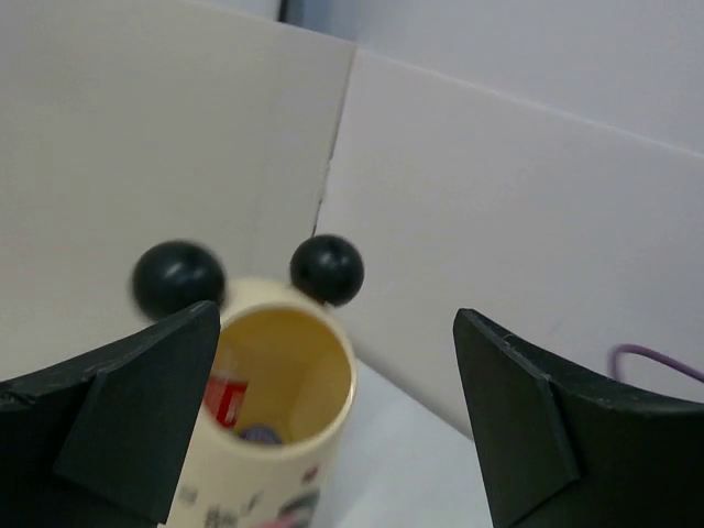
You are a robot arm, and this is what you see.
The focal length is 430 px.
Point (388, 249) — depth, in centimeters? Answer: Estimated at 81.0 cm.
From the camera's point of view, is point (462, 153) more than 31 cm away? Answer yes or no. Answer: Yes.
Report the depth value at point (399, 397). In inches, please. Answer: Depth: 32.1 in.
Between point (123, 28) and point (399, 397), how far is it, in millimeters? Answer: Just about 706 mm.
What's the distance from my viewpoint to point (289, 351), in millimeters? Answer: Roughly 423 mm.
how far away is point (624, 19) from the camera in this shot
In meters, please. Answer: Roughly 0.524 m from the viewpoint.
